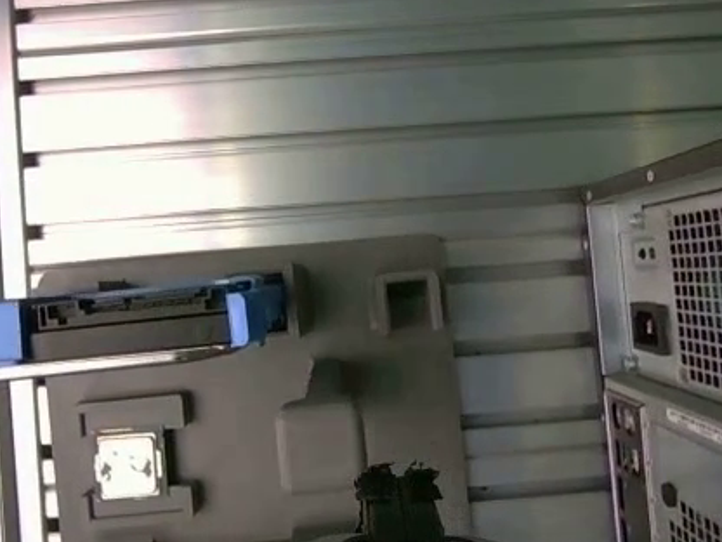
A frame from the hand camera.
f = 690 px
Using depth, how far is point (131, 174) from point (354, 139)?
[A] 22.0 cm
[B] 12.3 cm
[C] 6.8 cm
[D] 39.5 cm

[B]

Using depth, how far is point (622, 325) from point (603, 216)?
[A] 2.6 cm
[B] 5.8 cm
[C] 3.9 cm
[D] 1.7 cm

[B]

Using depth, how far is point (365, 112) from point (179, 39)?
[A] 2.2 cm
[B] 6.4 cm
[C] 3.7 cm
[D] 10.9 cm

[D]

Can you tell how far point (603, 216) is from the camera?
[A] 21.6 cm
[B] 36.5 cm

[B]

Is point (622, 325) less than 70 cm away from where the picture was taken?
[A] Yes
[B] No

[A]

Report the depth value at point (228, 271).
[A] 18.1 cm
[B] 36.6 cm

[B]

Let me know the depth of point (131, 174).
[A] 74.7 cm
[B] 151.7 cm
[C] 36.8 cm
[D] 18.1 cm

[C]

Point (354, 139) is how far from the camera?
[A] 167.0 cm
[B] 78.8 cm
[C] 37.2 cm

[C]

